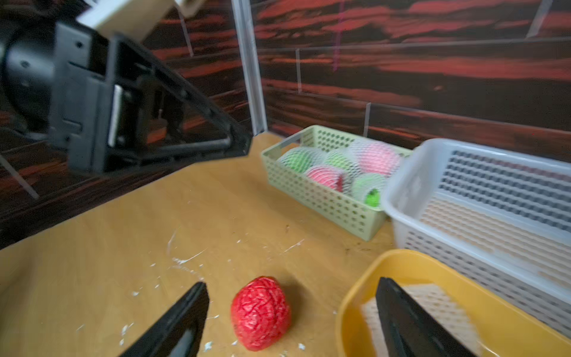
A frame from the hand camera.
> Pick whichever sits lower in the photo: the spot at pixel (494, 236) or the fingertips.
The fingertips are lower in the photo.
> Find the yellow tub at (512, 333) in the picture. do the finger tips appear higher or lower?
The finger tips are higher in the picture.
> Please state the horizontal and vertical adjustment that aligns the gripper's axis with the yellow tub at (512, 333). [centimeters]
It's 22.9 cm right and 13.9 cm down.
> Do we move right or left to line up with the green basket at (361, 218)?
Should be right.
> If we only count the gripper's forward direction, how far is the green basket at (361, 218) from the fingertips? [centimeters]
20.6 cm in the pointing direction.
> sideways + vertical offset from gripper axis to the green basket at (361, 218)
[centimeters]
Go 11.9 cm right and 11.8 cm down.
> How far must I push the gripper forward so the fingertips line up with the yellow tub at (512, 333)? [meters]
That'd be 0.055 m.
